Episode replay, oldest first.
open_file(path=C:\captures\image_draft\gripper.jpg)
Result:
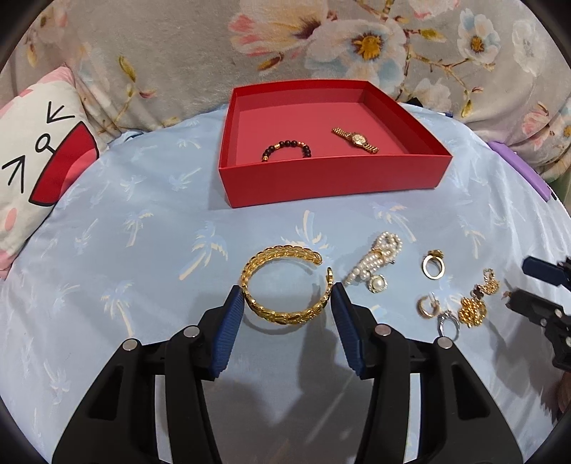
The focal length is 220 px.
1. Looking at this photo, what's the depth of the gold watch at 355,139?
The depth is 25.8 centimetres.
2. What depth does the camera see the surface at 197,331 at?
About 7.5 centimetres from the camera.
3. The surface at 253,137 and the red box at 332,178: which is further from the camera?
It's the surface at 253,137.
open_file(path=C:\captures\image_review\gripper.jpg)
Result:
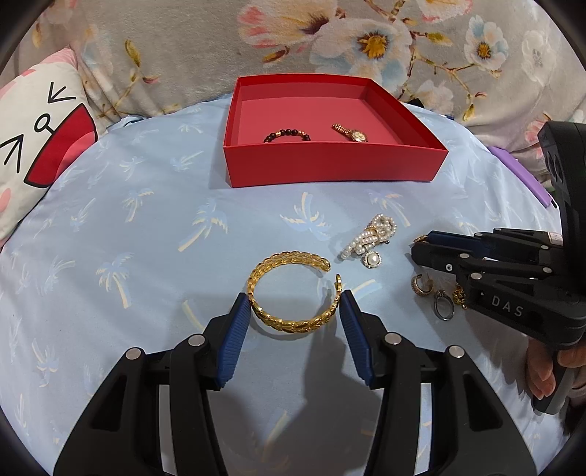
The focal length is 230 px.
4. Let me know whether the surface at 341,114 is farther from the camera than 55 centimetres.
no
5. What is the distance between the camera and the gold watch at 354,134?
About 26.6 centimetres.
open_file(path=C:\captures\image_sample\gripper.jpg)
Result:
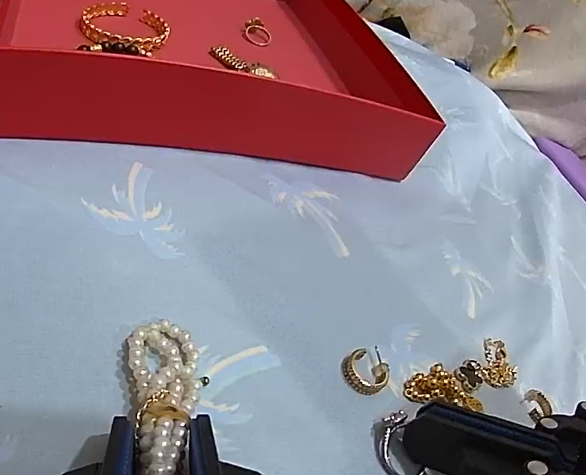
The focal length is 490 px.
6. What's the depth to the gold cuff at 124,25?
It's 29.7 centimetres away.
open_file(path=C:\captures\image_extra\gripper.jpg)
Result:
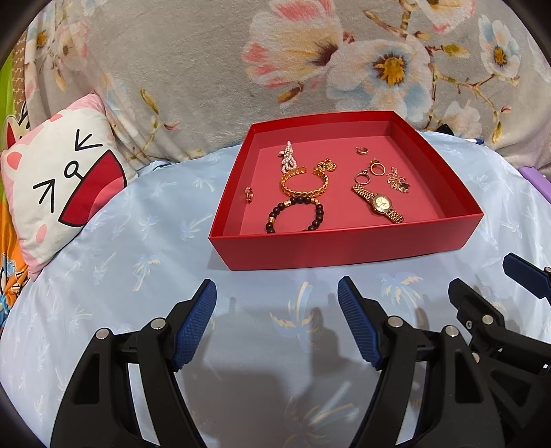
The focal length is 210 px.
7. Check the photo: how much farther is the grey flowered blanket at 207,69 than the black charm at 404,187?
It's 7.5 centimetres deeper.
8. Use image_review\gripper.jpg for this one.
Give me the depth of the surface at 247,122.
It's roughly 29.1 centimetres from the lens.
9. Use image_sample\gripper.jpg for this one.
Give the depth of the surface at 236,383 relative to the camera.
I'd estimate 14.7 centimetres.
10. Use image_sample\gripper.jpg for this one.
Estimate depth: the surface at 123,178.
Looks like 19.8 centimetres.
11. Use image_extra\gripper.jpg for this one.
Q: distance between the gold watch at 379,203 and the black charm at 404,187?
Approximately 5.7 centimetres.
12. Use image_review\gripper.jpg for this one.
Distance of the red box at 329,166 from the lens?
Looks like 20.6 centimetres.
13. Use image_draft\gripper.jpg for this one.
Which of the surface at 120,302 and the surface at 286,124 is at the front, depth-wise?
The surface at 120,302.
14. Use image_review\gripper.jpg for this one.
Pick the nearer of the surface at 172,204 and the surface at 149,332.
The surface at 149,332 is the nearer one.
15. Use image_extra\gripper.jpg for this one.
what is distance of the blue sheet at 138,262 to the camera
That's 21.4 centimetres.
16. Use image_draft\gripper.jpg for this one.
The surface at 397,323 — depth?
About 12.4 centimetres from the camera.
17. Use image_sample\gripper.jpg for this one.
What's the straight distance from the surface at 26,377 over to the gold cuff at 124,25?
~26.3 centimetres
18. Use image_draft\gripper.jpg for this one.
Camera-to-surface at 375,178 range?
19.5 centimetres, roughly.
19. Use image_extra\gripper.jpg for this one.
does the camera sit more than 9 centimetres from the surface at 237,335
yes
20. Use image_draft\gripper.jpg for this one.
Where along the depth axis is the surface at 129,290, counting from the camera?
14.1 centimetres, roughly.
